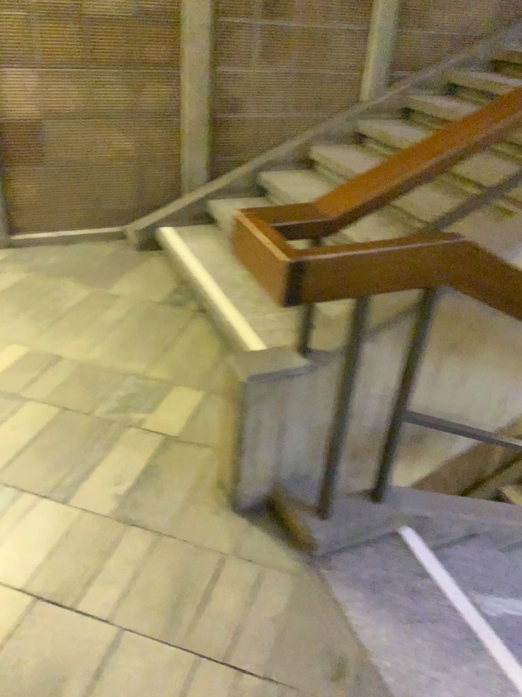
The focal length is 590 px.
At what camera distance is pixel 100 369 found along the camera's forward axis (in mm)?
2421

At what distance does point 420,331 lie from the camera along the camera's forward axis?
1589mm

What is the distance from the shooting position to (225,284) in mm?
2867

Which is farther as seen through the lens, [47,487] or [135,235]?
[135,235]

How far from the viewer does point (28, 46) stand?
2924 millimetres

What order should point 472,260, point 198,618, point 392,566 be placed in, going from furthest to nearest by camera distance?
1. point 392,566
2. point 198,618
3. point 472,260

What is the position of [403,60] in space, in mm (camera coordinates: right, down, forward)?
(920, -1858, 3752)

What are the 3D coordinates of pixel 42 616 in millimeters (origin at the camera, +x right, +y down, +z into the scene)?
(-550, 673, 1483)

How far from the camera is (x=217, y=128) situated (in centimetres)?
352

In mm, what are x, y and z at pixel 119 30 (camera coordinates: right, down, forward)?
(-741, -1661, 3033)

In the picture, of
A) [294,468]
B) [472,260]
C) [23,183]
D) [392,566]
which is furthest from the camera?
[23,183]

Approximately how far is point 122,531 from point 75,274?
1813mm

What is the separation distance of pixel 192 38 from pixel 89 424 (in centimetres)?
226

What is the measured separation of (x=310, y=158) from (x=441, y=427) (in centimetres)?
223

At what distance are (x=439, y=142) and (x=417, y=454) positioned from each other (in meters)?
1.05

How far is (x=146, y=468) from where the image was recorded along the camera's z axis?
1.96 meters

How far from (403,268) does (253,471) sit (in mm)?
788

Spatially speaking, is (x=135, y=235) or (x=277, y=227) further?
(x=135, y=235)

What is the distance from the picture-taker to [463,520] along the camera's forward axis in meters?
1.96

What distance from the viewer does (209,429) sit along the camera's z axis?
7.01 ft

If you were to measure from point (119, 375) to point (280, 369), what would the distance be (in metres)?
1.01

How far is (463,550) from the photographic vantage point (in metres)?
1.92
